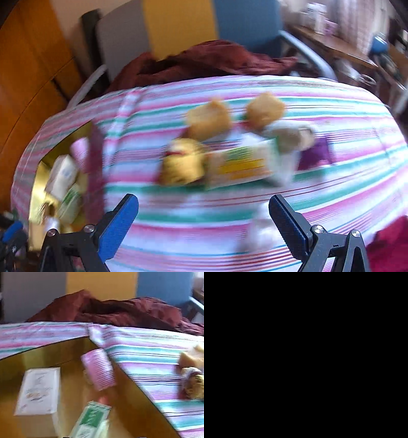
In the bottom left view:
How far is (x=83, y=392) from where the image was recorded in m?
0.311

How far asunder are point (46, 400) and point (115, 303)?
0.508 meters

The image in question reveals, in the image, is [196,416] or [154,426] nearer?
[154,426]

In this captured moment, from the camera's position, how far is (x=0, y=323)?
97.0 centimetres

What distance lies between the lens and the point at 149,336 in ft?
1.681

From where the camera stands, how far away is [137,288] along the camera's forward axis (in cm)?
98.3

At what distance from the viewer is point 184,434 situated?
253 mm

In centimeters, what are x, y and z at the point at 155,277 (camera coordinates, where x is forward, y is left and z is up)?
(96.8, -29.7, 45.7)

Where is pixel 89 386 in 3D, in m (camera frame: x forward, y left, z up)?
(0.323, 0.023, -0.056)

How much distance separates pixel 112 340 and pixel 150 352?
101 millimetres

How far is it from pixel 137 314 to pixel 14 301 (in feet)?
2.298

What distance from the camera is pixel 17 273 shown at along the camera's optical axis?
870 millimetres

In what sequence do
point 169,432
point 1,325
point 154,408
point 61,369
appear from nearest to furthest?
point 169,432
point 154,408
point 61,369
point 1,325

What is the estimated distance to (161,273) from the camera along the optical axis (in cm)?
96.3

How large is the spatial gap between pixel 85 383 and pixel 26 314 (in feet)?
2.652

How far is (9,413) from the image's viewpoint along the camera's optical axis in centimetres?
26.2

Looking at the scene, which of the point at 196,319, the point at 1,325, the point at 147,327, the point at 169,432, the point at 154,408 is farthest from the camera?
the point at 196,319

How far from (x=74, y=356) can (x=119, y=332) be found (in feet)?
0.589

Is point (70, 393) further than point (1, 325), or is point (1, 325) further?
point (1, 325)

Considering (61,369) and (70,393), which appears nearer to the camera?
(70,393)

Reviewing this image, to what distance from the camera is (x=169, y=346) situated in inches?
19.02

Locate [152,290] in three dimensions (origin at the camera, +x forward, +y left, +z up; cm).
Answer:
(99.4, -28.3, 38.3)

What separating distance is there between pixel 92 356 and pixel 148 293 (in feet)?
2.778
